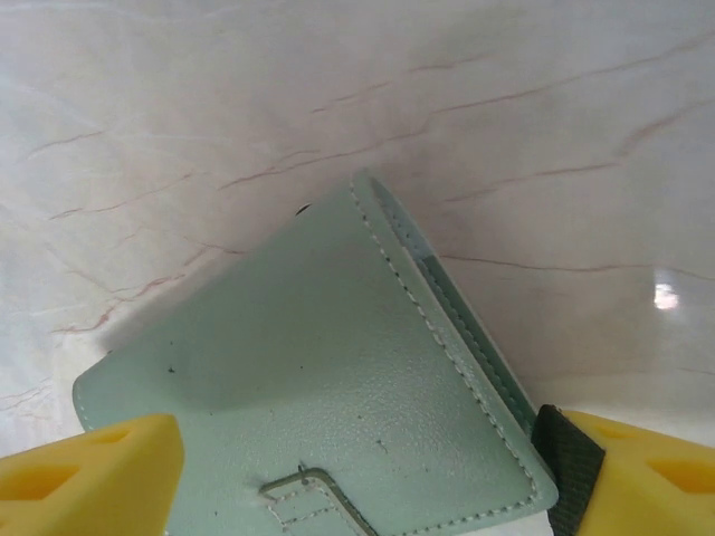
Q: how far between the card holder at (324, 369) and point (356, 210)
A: 3.3 centimetres
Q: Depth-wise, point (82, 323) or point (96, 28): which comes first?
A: Point (96, 28)
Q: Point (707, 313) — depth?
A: 8.5 centimetres
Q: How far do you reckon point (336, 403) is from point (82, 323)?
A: 8.7 centimetres
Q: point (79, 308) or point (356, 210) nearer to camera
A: Point (356, 210)
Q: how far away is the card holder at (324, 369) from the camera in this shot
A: 8.9 centimetres
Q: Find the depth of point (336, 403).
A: 9.0 centimetres
